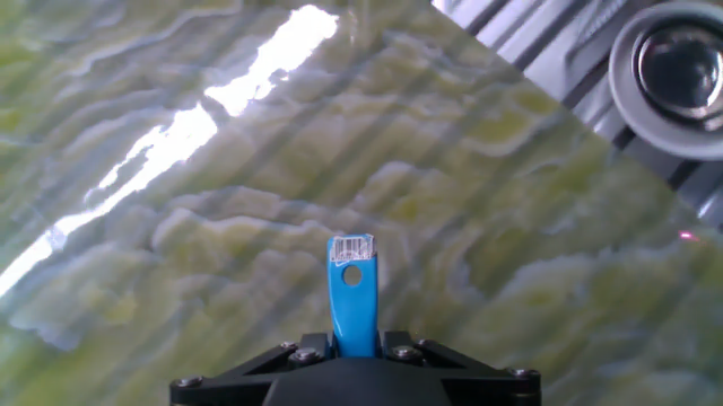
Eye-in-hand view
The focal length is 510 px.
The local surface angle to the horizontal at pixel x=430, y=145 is 0 deg.
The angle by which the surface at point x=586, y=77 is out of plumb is 89 deg.
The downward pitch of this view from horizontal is 76 deg.
